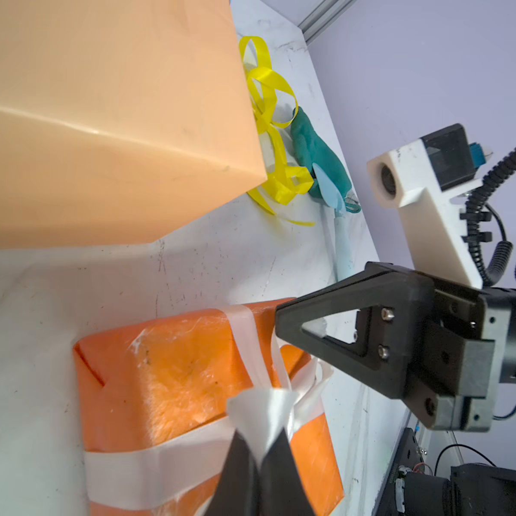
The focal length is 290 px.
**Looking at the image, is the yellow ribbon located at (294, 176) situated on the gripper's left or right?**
Right.

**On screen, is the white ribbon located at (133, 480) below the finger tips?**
Yes.

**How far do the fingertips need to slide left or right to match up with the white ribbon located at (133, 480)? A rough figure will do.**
Left by 2 inches.

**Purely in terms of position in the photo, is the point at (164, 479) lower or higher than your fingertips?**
Lower.

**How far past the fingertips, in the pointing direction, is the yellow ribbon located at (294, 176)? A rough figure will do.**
14 inches.

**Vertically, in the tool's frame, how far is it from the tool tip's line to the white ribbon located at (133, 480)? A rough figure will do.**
Down by 2 inches.

